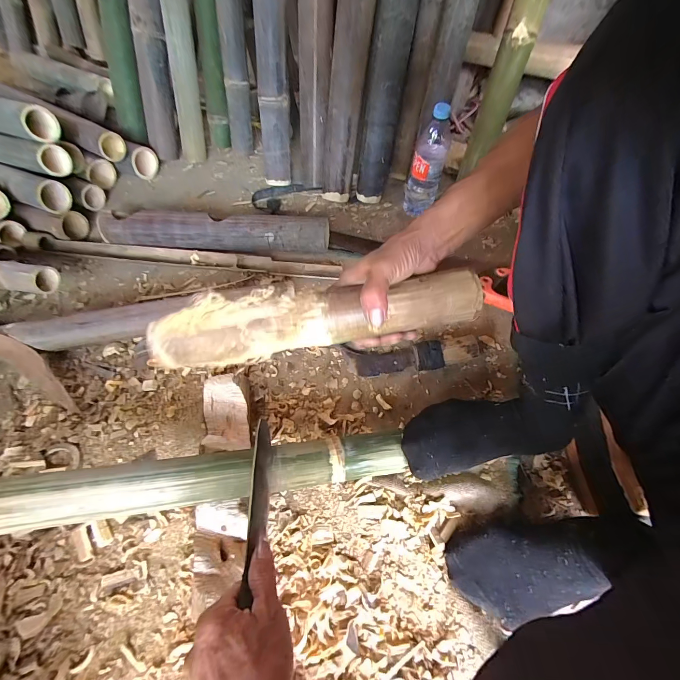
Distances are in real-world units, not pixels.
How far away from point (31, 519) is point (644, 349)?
0.628 meters

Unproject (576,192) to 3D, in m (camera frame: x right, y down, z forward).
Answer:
(0.149, -0.092, 0.202)

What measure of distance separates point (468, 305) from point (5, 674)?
0.657 metres

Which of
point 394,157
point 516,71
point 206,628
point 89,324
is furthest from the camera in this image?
point 394,157

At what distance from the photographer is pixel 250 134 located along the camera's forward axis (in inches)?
34.80

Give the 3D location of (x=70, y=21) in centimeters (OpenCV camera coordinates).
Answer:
(-95.0, -112.2, 113.5)

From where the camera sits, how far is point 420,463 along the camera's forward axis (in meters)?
0.417

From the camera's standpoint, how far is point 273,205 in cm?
80.9

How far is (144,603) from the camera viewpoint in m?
0.402

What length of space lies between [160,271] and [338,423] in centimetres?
50.7

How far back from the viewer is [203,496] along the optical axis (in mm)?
387

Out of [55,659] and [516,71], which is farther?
[516,71]

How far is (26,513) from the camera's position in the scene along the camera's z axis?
1.144 feet

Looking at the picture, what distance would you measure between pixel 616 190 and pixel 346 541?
0.469 metres

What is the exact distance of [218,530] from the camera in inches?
16.74

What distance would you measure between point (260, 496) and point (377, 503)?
18.0 cm

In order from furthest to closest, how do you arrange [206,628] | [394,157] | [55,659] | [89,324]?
[394,157] > [89,324] > [55,659] > [206,628]

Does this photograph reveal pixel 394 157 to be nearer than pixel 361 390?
No

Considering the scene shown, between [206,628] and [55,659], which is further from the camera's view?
[55,659]

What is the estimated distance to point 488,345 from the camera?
1.982ft

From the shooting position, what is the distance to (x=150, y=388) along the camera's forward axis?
552 millimetres

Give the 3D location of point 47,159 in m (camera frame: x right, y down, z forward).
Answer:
(-0.618, -0.382, 0.680)

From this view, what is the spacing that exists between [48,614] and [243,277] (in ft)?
1.867
